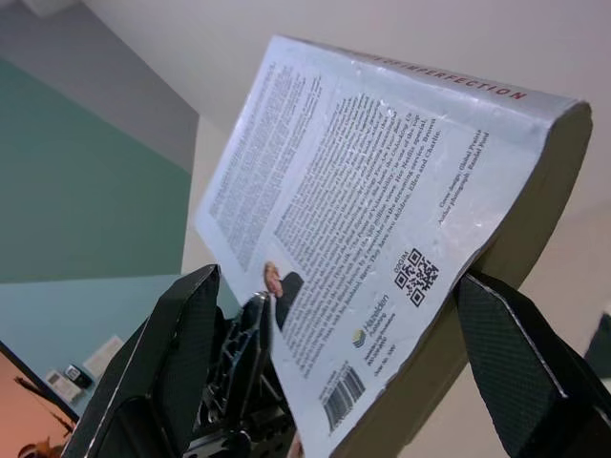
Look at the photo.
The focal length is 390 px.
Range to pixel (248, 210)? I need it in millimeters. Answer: 216 mm.
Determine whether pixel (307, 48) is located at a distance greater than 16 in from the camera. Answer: Nope.
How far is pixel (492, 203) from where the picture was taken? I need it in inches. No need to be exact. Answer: 4 in.
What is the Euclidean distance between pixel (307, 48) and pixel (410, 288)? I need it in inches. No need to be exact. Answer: 5 in.
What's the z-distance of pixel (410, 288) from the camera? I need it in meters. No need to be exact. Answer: 0.11 m.
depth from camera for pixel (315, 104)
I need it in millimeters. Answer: 174 mm.
